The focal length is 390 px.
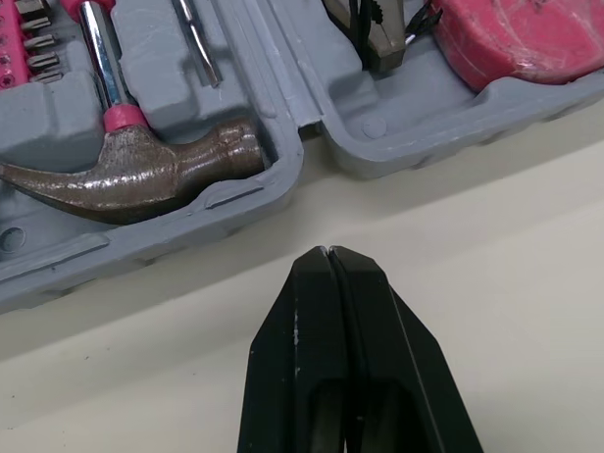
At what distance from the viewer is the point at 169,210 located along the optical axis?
0.104m

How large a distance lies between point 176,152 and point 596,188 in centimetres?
13.1

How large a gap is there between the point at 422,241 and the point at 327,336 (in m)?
0.064

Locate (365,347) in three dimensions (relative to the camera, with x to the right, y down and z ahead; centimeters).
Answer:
(1.0, 2.0, 6.2)

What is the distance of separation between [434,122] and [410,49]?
0.126ft

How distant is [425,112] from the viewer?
0.406 ft

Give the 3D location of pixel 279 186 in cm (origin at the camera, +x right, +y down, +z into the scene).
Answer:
(-0.6, -1.0, 9.9)

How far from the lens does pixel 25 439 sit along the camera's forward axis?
0.102 metres

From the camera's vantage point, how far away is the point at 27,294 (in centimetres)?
9.2

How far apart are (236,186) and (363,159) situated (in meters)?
0.034

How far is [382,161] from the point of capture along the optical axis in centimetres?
10.1

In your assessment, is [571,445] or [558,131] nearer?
[571,445]

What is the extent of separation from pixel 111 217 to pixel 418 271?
89 mm

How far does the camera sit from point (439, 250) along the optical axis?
4.57 inches

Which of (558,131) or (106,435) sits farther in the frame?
(558,131)

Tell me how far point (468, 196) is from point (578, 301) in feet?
0.144

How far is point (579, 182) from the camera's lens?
123 millimetres

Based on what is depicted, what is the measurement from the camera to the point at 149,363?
4.23 inches

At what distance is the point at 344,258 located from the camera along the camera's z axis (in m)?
0.092

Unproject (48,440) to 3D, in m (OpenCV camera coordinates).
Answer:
(-0.068, 0.058, 0.102)
